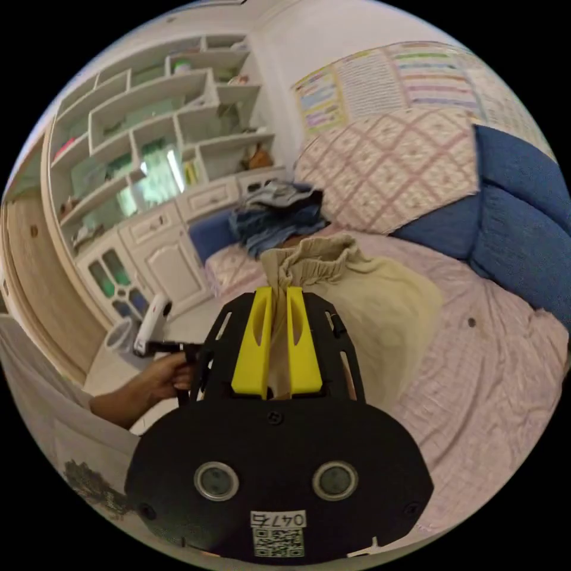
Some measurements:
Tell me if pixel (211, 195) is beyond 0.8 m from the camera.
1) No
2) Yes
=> 2)
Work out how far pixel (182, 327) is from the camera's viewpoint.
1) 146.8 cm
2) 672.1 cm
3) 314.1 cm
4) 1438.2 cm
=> 1)
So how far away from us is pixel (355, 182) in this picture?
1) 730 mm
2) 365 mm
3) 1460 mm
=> 1)
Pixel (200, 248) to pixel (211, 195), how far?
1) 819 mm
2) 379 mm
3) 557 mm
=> 3)
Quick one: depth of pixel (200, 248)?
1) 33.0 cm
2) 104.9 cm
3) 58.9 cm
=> 2)
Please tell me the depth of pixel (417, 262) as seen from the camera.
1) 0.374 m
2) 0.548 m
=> 2)
